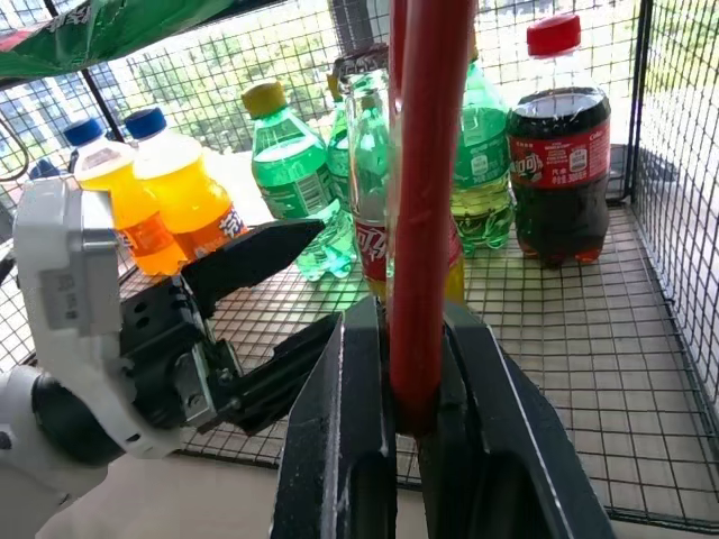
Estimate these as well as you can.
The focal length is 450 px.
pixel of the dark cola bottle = (x=558, y=167)
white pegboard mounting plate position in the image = can't see any white pegboard mounting plate
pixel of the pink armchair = not visible
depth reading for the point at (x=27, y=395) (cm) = 16.9
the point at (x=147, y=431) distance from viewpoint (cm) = 16.7
